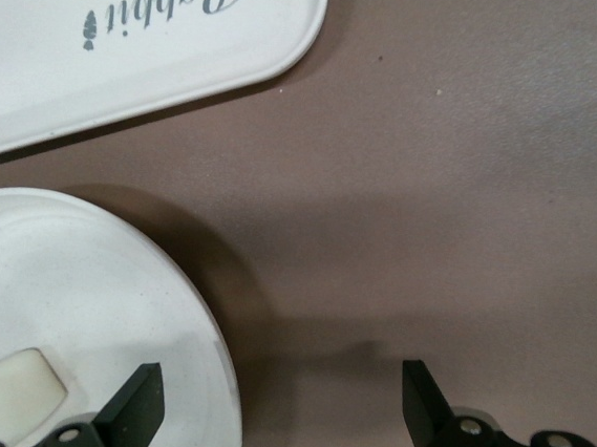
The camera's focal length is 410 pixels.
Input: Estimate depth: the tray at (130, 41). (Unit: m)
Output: 0.178m.
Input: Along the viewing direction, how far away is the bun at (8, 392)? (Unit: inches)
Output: 8.4in.
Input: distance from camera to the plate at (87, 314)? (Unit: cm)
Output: 20.1cm.
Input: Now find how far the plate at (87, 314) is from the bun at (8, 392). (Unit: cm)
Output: 6.6cm.
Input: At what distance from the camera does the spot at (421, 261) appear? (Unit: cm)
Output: 16.4cm.
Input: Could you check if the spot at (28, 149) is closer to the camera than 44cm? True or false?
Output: True.
